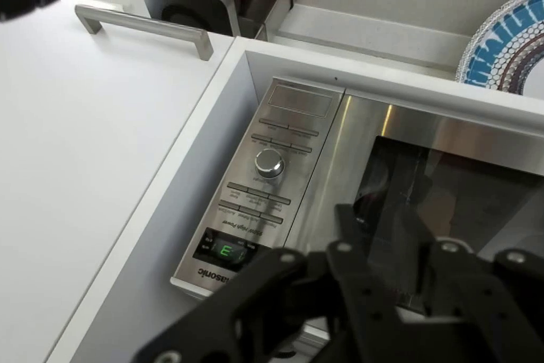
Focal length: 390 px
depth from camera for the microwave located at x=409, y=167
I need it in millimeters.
436 millimeters
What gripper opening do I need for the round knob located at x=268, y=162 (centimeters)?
2.9 centimeters
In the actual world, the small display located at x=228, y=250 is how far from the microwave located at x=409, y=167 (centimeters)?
21.9 centimeters
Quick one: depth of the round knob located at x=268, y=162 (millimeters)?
389 millimeters
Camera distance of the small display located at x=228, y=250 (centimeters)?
36.6 centimeters
